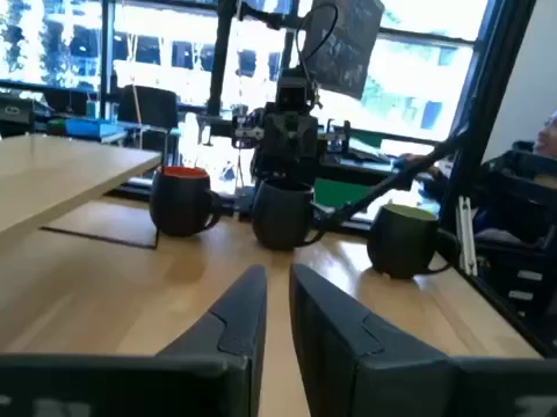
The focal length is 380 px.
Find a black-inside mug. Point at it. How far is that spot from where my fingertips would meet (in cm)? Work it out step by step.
Where the fingertips would meet: at (274, 278), depth ≈ 11.0 cm
Black-inside mug: at (284, 207), depth ≈ 59.7 cm
Ahead = object depth - fingertip depth = 59.7 - 11.0 = 48.7 cm
Right of the fingertips ≈ 6.1 cm
Down from the fingertips ≈ -2.7 cm
Distance = √(ahead² + right² + down²) = √(48.7² + 6.1² + (-2.7)²) = 49.2 cm
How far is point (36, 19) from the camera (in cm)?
287.9
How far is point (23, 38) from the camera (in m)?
2.92
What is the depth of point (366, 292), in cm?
53.5
